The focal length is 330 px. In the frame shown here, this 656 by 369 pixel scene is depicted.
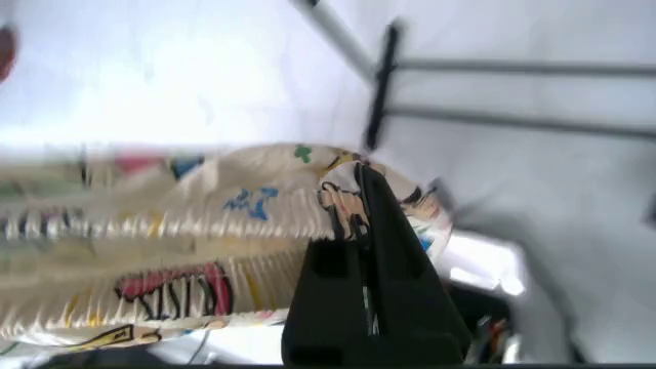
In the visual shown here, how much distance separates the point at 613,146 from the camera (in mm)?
775

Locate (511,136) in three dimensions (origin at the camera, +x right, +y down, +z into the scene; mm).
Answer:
(494, -127, 880)

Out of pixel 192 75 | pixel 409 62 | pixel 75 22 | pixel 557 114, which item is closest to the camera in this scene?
pixel 557 114

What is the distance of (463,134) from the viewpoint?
0.94 m

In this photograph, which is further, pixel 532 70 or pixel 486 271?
pixel 532 70

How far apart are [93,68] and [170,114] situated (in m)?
0.73

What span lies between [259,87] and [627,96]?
1.12 metres

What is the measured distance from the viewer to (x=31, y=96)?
217.6 centimetres

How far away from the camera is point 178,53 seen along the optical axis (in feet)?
5.01

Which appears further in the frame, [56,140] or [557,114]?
[56,140]

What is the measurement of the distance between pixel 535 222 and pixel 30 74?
295.6 cm

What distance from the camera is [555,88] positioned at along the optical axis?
0.85 meters

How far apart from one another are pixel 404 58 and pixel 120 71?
150.8 centimetres

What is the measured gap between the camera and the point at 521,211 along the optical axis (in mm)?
849

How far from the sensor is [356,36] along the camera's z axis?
1.14 meters

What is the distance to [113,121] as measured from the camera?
1.75 meters

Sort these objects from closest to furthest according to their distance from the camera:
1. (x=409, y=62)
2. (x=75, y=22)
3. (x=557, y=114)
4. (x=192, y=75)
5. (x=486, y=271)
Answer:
(x=486, y=271), (x=557, y=114), (x=409, y=62), (x=192, y=75), (x=75, y=22)

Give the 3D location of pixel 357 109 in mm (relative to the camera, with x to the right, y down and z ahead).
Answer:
(105, -251, 1111)

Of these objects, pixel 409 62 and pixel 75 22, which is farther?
pixel 75 22

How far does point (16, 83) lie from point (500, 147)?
3004mm

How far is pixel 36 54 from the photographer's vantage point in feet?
7.09

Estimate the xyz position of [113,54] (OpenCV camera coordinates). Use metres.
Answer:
(-1.137, -0.694, 1.769)

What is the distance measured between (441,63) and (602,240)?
24.31 inches
